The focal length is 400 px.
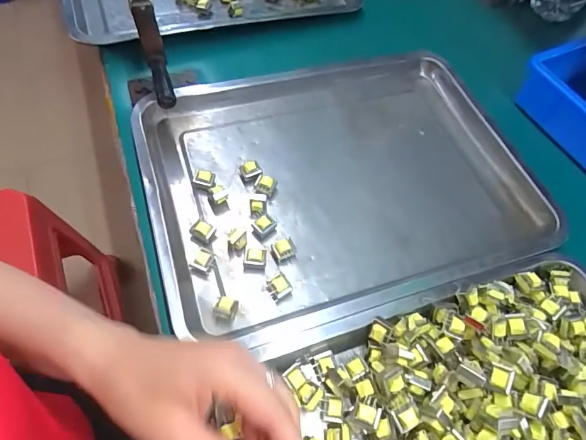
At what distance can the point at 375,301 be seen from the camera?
348 millimetres

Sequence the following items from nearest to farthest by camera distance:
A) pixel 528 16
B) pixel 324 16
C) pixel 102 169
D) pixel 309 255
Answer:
pixel 309 255 → pixel 324 16 → pixel 528 16 → pixel 102 169

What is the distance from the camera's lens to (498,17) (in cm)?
63.9

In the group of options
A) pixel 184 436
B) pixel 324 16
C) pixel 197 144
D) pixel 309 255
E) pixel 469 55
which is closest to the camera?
pixel 184 436

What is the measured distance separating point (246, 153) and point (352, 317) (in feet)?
0.697

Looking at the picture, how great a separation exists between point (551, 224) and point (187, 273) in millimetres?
357

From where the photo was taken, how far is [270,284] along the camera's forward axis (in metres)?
0.359

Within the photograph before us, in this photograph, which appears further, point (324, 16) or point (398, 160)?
point (324, 16)

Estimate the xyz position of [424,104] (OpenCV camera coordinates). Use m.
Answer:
(0.164, -0.145, 0.506)

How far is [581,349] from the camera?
33.8cm

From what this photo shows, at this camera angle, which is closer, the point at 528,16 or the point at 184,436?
the point at 184,436

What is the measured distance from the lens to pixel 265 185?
1.342 feet

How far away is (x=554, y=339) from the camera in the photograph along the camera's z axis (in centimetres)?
31.2

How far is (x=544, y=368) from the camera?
0.319 meters

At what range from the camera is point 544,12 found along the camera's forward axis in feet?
2.001

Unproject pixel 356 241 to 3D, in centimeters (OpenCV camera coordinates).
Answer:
(6.4, 2.2, 40.4)

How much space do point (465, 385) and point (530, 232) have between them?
0.181m

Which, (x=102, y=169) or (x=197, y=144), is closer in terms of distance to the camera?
(x=197, y=144)

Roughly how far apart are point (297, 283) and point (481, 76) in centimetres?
56.8

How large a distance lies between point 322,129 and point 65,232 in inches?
23.20

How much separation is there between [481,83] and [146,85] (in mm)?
576

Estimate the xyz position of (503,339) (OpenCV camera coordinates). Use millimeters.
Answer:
(173, 98, 332)

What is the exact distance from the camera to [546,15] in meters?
0.606
